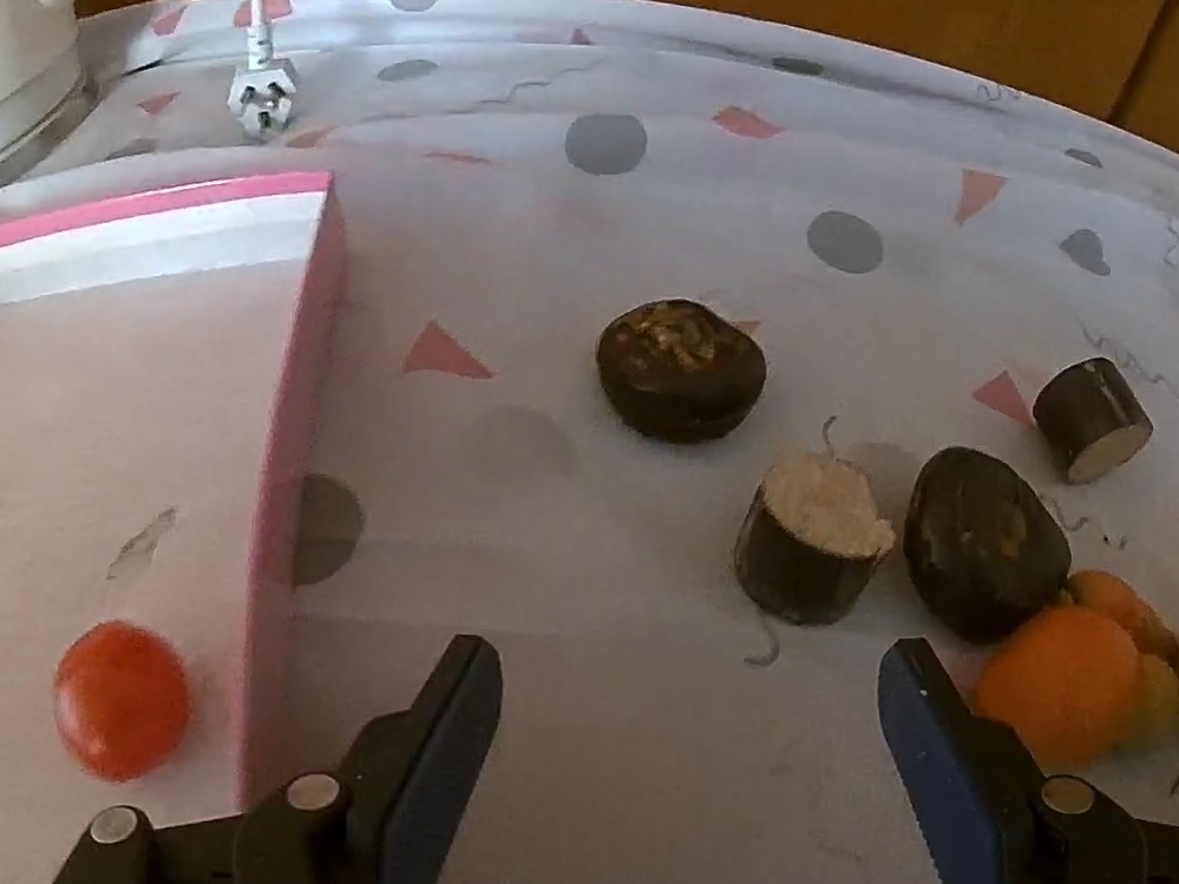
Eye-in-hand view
1. If you read the image row by row starting at the bottom edge, which of the round brown kiwi-like fruit at (683, 374) or the tomato at (119, 689) comes up first?
Options: the tomato | the round brown kiwi-like fruit
the tomato
2. If you reflected this image in a mirror held along its bottom edge, would the reflection show the round brown kiwi-like fruit at (683, 374) to the right or left of the tomato at (119, 689)?
Options: right | left
right
3. If both were the same real size, which would look smaller in the photo: the round brown kiwi-like fruit at (683, 374) or the tomato at (119, 689)?
Options: the tomato | the round brown kiwi-like fruit
the round brown kiwi-like fruit
4. Were the two exactly the same model, which would appear bigger in this gripper's view, the round brown kiwi-like fruit at (683, 374) or the tomato at (119, 689)?
Options: the tomato | the round brown kiwi-like fruit
the tomato
5. Suppose the tomato at (119, 689) stays put and the round brown kiwi-like fruit at (683, 374) gets nudged away from it. Seen from the camera, does the round brown kiwi-like fruit at (683, 374) slide left or right?
Options: right | left
right
